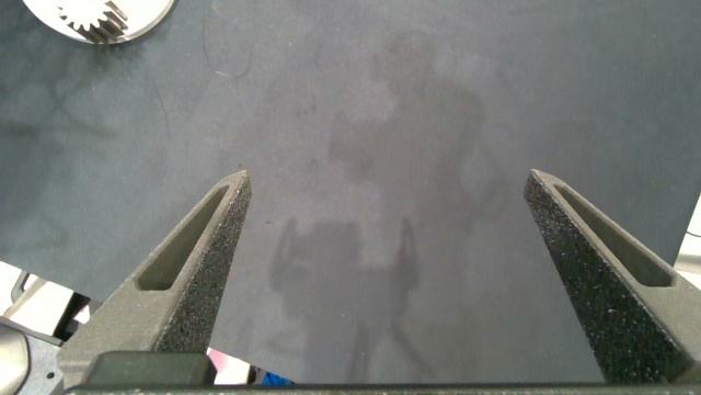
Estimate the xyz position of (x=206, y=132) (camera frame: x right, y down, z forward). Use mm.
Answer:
(-134, -59, 320)

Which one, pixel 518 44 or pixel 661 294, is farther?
pixel 518 44

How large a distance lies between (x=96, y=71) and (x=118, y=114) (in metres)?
0.043

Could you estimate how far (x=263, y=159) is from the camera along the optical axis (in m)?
0.323

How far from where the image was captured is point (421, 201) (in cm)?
33.2

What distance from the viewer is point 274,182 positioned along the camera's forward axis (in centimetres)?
32.3

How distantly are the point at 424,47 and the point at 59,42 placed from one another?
1.079 feet

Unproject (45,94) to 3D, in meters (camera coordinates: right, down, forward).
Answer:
(-0.273, -0.091, 0.311)

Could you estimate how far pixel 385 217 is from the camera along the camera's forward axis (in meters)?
0.329

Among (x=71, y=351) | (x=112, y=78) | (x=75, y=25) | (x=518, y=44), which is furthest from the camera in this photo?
(x=518, y=44)

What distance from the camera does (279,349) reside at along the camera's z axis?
1.043 feet

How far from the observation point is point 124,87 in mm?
316

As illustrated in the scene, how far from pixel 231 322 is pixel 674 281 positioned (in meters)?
0.312

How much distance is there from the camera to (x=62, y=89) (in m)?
0.312

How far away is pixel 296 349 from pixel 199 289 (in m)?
0.260

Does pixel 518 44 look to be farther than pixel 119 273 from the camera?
Yes

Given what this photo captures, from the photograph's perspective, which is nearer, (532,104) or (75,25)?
(75,25)

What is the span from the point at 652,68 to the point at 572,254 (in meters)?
0.376

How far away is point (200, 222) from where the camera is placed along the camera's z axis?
0.328 feet

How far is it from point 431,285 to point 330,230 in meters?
0.106

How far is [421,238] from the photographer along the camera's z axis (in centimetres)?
33.0

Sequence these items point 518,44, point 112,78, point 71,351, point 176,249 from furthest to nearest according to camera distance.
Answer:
point 518,44 > point 112,78 > point 176,249 > point 71,351

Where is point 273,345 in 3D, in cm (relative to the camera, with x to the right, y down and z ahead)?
(-7.4, 13.2, 31.8)
